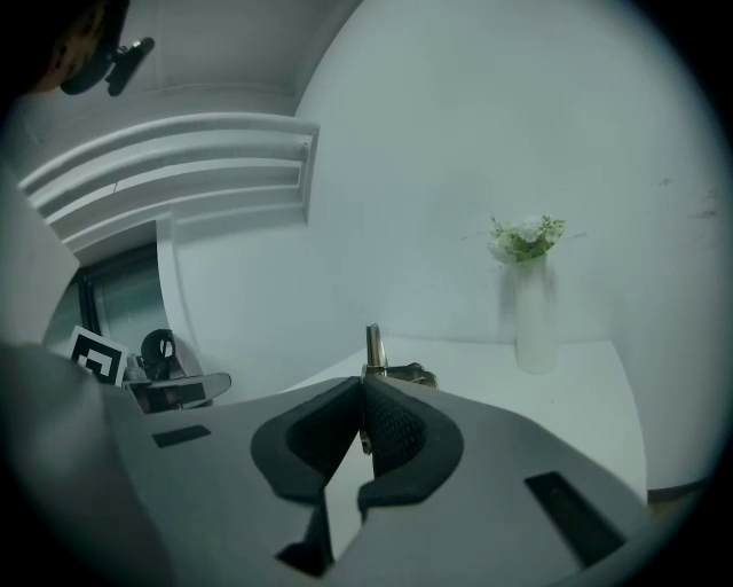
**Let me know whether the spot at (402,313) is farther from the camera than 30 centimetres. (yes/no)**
yes

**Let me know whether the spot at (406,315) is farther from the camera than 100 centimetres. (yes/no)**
no

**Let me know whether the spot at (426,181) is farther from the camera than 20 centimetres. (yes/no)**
yes

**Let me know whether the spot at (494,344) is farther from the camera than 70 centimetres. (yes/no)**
no

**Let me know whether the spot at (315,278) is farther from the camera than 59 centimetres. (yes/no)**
yes

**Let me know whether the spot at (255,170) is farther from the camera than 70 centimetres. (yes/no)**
yes

